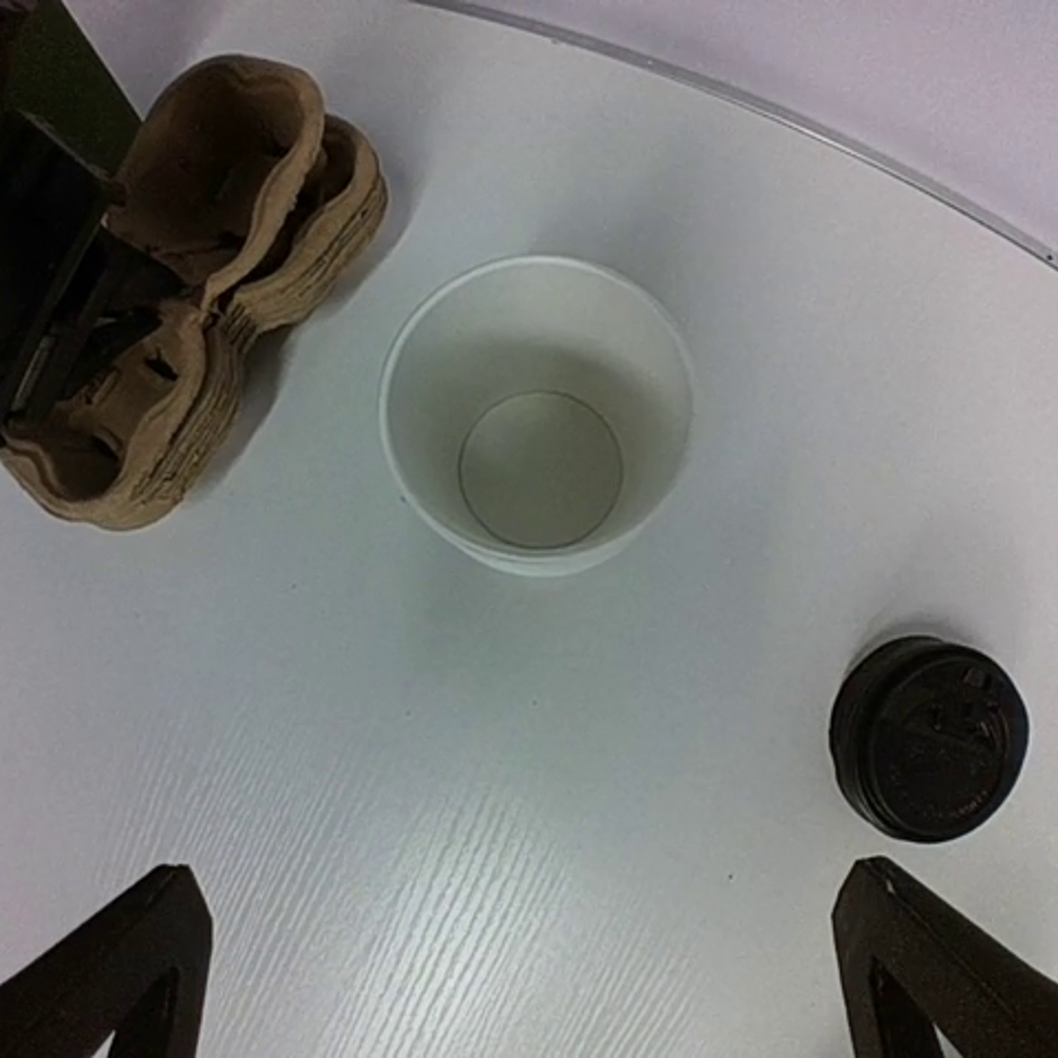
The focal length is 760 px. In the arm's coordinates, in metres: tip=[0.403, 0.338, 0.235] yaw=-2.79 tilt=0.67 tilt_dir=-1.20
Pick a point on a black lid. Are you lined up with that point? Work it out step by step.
Black lid: at (926, 717)
Going straight down, the gripper lands at: (531, 759)
Offset right in the image ≈ 0.169 m
Offset up in the image ≈ 0.010 m
Image right, in the arm's axes = (cos(yaw), sin(yaw)) = (cos(-2.79), sin(-2.79)) = (-0.939, -0.344)
Image up, in the arm's axes = (-sin(yaw), cos(yaw)) = (0.344, -0.939)
Move = offset right × image right + offset up × image up = 0.169 × (-0.939, -0.344) + 0.010 × (0.344, -0.939) = (-0.155, -0.068) m
Target = tip + move = (0.403, 0.338) + (-0.155, -0.068) = (0.248, 0.270) m
Length of the move = √((-0.155)² + (-0.068)²) = 0.169 m
Lined up (within 0.02 m)? 0.169 ≥ 0.02, so no
